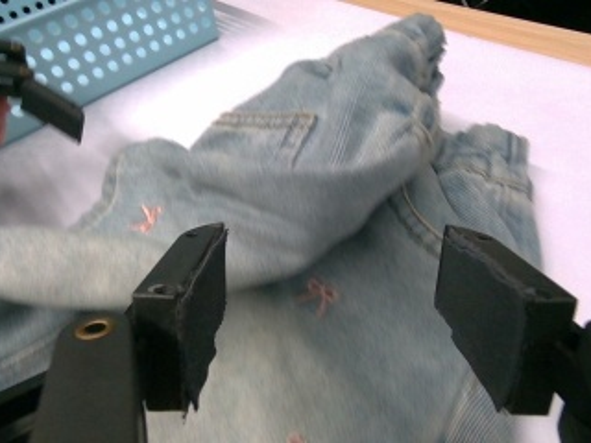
Find the depth of the spot at column 412, row 355. 0.171 m
Which of the two, the denim located at column 318, row 167 or the spot at column 534, row 183, is further from the camera? the spot at column 534, row 183
The basket located at column 113, row 35 — depth? 0.357 m
Is the spot at column 534, row 85 more in the foreground than the spot at column 562, row 246? no
How far does the spot at column 263, row 405 lie from the point of view of this shot? 0.172 m
From this vantage point, how far off is the spot at column 349, row 133? 0.187 m
